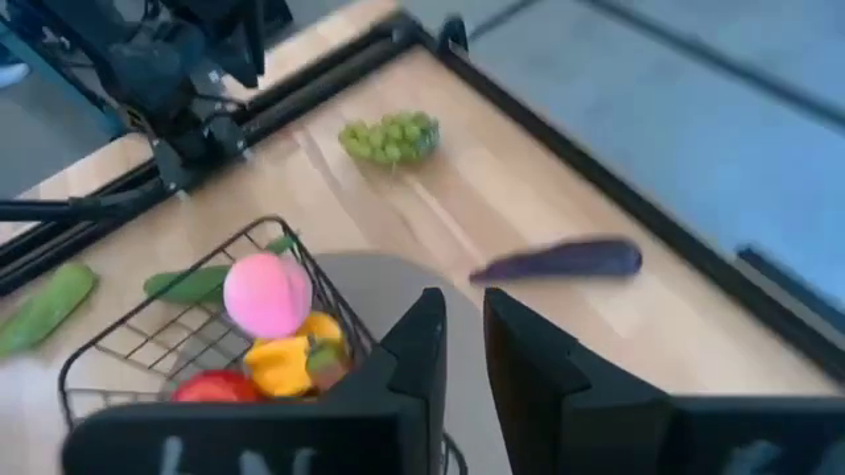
The eggplant located at (561, 259), length end to end?
[a] 14.5 centimetres
[b] 4.6 centimetres
[c] 8.2 centimetres
[d] 2.6 centimetres
[a]

Which has the lower depth value, the eggplant located at (561, 259) or the basket located at (173, 335)?
[a] the eggplant
[b] the basket
[a]

What's the minimum gripper opening that fits around the eggplant located at (561, 259)?
[a] 2.1 centimetres
[b] 3.4 centimetres
[b]

how far the eggplant located at (561, 259) from the basket located at (173, 335)
[a] 44.4 centimetres
[b] 95.1 centimetres
[a]

